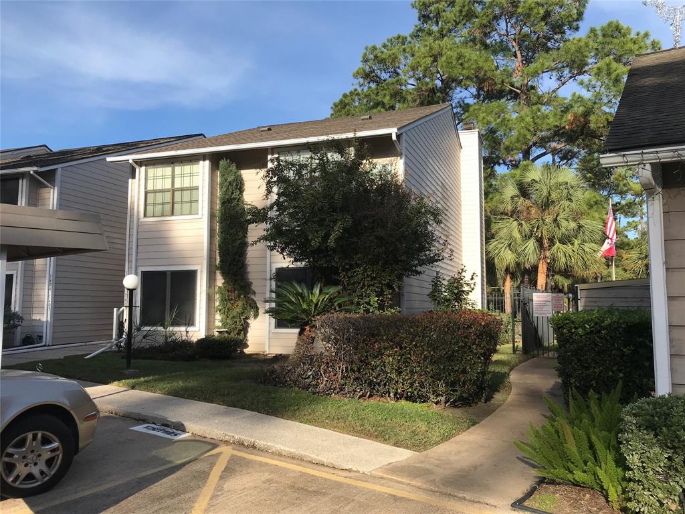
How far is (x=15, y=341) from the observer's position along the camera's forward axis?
601 inches

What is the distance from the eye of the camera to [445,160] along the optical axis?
18312 millimetres

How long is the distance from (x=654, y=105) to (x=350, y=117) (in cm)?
1369

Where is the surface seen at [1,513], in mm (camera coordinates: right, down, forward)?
(-2715, 2039, 4133)

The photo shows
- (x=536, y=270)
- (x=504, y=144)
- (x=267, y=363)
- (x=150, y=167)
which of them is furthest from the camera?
(x=504, y=144)

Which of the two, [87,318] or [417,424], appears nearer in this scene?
[417,424]

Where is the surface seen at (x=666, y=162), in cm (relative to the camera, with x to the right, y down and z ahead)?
(313, -91, 503)

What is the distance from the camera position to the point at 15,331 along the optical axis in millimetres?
15328

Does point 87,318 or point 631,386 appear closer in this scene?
point 631,386

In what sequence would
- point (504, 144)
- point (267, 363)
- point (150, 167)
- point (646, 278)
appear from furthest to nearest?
point (504, 144) > point (150, 167) > point (267, 363) > point (646, 278)

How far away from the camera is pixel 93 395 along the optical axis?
8.22 metres

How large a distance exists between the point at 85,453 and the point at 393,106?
27889 millimetres

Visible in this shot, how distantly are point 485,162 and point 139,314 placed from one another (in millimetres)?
20035

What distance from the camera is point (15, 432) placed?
169 inches

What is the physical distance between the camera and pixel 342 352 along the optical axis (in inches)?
327

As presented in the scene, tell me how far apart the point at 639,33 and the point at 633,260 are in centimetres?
1406

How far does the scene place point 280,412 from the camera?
7.30m

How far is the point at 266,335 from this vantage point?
14031 millimetres

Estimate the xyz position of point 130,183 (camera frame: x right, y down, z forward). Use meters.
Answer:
(-6.49, -2.24, 15.93)

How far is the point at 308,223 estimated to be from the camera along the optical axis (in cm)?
1002

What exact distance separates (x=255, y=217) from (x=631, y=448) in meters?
8.48

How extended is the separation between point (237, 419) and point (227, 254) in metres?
7.89

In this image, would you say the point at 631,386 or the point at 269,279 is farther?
the point at 269,279
